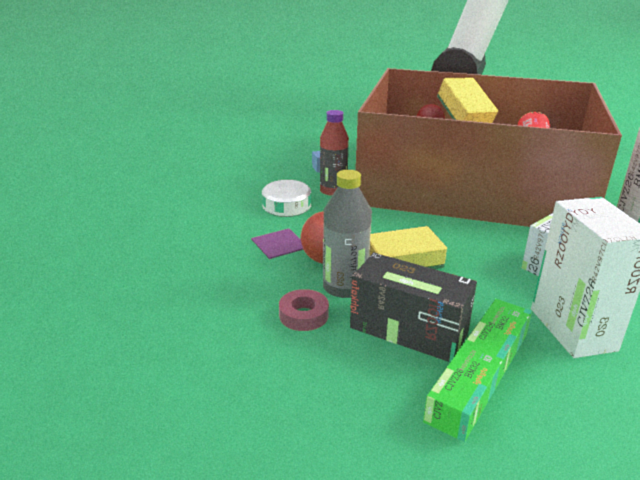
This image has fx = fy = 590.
Distance of the can at [286, 198] from the lens in millimetres? Number only.

985

Distance of the sponge at [411, 246] from the lens in millimetres? Number only.

850

Distance of the tile at [278, 243] from the lens in millimetres? Number only.

919

Distance of the spot at [437, 322] from the lens in millimetres? Number only.

671

